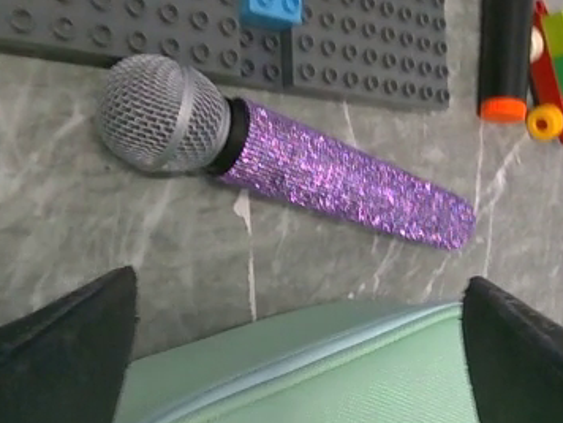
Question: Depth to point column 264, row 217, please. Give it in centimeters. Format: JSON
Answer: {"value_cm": 33.8}

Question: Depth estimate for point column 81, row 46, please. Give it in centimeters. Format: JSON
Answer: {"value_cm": 26.6}

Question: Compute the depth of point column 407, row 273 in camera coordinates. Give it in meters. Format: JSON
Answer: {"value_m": 0.401}

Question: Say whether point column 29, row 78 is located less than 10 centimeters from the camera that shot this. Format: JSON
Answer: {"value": false}

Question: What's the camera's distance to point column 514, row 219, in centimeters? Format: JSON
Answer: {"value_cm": 47.6}

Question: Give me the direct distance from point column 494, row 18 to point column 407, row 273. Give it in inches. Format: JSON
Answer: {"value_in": 8.0}

